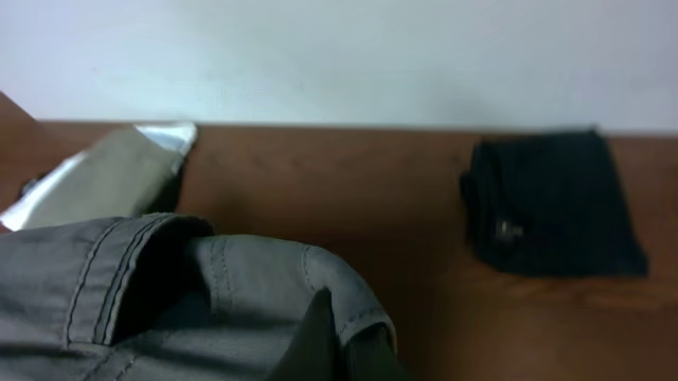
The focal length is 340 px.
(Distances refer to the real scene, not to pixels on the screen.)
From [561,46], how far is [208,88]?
0.678 meters

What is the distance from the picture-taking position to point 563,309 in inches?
20.39

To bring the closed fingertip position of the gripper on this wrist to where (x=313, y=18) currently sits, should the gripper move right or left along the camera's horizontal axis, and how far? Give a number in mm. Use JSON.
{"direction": "left", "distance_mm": 37}

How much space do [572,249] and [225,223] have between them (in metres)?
0.614

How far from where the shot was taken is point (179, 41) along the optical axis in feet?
2.175

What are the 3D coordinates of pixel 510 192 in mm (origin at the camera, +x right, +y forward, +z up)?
(301, 590, -6)

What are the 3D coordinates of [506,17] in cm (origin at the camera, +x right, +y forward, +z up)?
(26.4, 52.4, 26.3)

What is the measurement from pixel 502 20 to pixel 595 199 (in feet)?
1.064

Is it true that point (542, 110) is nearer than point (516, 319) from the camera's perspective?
No

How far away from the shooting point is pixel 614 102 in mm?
616

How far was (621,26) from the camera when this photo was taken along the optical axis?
508 millimetres

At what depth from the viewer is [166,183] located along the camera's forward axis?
0.752 m

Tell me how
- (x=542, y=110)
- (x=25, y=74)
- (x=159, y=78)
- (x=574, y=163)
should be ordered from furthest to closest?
(x=25, y=74) → (x=159, y=78) → (x=542, y=110) → (x=574, y=163)

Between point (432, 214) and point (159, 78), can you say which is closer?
point (432, 214)

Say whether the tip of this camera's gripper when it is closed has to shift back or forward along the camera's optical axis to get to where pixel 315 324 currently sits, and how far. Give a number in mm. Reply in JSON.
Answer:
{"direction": "back", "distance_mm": 24}

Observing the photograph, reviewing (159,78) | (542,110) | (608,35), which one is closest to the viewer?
(608,35)

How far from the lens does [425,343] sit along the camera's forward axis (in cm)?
52.2

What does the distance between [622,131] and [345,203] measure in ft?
1.847

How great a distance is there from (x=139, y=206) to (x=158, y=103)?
0.273m

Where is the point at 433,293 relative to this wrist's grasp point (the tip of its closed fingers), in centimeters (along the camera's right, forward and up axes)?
(16.1, 46.5, -13.7)

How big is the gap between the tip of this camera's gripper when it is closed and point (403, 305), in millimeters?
500

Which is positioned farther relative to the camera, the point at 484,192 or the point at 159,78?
the point at 159,78

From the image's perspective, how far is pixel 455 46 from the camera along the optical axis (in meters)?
0.578

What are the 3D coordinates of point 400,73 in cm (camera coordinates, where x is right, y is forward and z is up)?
(12.3, 64.3, 21.6)

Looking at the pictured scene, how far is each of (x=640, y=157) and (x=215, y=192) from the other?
837 mm

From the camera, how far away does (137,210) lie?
2.307 ft

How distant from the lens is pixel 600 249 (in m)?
0.519
